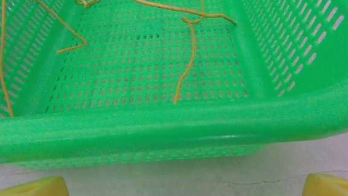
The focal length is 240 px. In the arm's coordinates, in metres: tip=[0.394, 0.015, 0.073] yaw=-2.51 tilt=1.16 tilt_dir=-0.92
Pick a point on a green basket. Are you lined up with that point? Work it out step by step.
Green basket: pixel (173, 128)
Spot straight below the gripper: (184, 187)
Offset right in the image ≈ -0.001 m
Offset up in the image ≈ 0.006 m
Image right, in the arm's axes = (cos(yaw), sin(yaw)) = (cos(-2.51), sin(-2.51)) = (-0.807, -0.590)
Image up, in the arm's axes = (-sin(yaw), cos(yaw)) = (0.590, -0.807)
Move = offset right · image right + offset up · image up = -0.001 · (-0.807, -0.590) + 0.006 · (0.590, -0.807) = (0.004, -0.004) m
Target = tip + move = (0.394, 0.015) + (0.004, -0.004) = (0.398, 0.011) m
Length of the move = √(0.004² + (-0.004)²) = 0.006 m
Lined up (within 0.02 m)? 0.006 < 0.02, so yes
